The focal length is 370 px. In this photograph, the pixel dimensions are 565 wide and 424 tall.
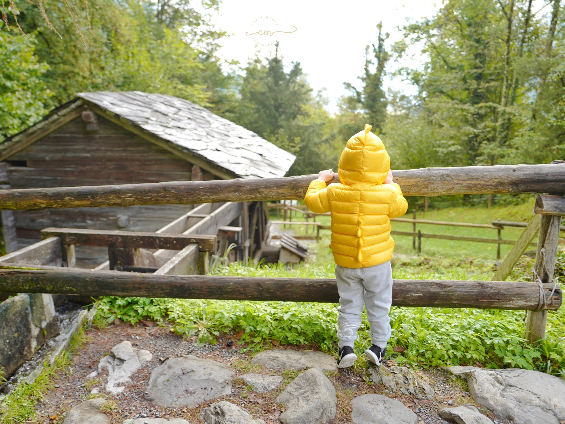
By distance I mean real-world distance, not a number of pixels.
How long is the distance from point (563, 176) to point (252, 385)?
2.37m

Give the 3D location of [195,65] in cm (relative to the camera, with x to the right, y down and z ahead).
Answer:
(-553, -930, 2348)

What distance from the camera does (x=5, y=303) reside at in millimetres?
2925

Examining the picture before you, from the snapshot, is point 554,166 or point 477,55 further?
point 477,55

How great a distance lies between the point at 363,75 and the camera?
27.7 metres

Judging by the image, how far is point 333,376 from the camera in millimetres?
2483

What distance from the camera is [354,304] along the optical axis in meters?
2.39

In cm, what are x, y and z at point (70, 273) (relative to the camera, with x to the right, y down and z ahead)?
(-161, 46, 277)

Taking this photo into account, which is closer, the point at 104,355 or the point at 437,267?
the point at 104,355

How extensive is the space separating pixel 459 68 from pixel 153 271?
25.8 m

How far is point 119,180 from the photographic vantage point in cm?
849

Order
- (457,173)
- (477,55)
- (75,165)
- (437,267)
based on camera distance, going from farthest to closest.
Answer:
1. (477,55)
2. (437,267)
3. (75,165)
4. (457,173)

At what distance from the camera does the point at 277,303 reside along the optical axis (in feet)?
11.1

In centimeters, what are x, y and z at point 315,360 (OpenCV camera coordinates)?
(23, 105, 265)

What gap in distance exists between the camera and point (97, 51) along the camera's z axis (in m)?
14.9

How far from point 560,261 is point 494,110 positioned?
18.7 m

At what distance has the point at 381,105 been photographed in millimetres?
27536

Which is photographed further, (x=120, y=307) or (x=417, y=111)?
(x=417, y=111)

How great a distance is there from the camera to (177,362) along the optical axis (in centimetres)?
263

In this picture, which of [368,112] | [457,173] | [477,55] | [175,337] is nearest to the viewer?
[457,173]

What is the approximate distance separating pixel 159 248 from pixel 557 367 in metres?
3.53

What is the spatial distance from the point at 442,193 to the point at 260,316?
171 cm

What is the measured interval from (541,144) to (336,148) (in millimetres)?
15570
